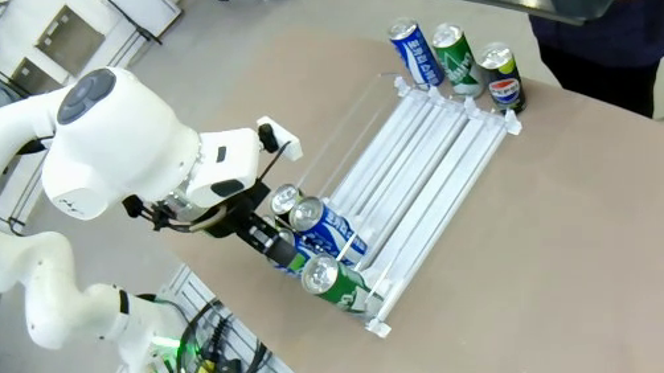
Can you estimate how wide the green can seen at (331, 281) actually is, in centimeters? about 4.8 centimeters
